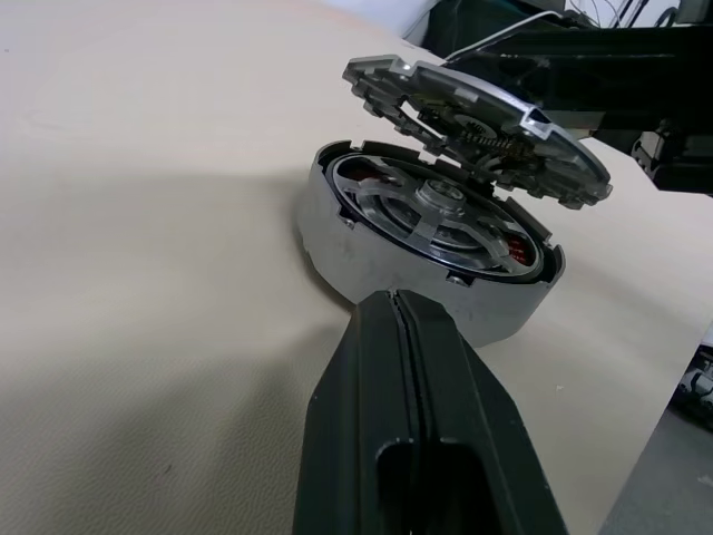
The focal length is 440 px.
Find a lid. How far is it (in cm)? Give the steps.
Pixel: (469, 122)
Edges: (348, 62), (607, 195)
Size in pixels = √((607 − 348)² + (195 − 62)²) = 291 px
Physical size ≈ 8.1 cm
Distance from the camera = focal length × physical size / size in pixels = 440 × 8.1 / 291 = 12.2 cm
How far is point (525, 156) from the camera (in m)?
0.122
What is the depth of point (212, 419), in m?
0.095
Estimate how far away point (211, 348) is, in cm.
10.9
